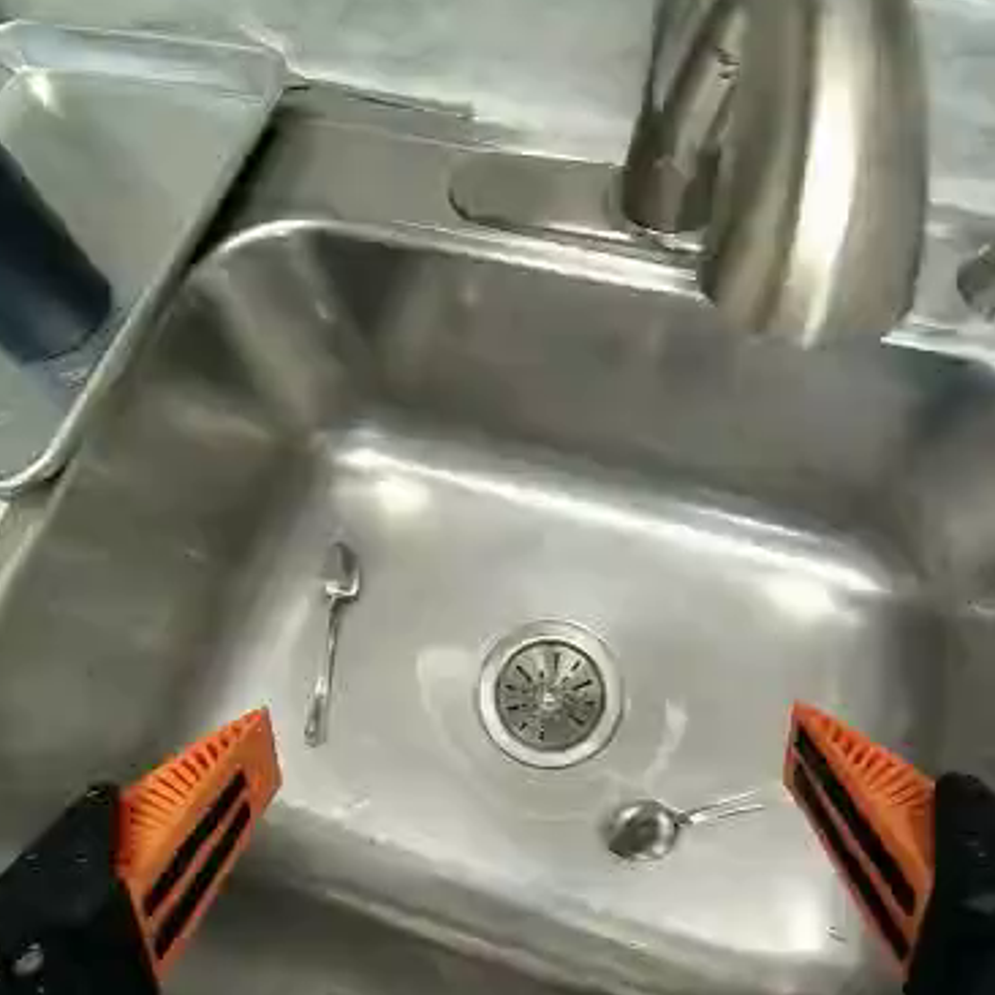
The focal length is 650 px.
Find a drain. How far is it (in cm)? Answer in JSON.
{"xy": [553, 694], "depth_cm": 50.1}
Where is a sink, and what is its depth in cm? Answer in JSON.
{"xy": [746, 550], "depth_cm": 52.0}
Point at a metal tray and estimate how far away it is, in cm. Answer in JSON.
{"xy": [134, 123], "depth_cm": 42.9}
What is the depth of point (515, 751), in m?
0.490
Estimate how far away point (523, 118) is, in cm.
41.6
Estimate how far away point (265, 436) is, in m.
0.484
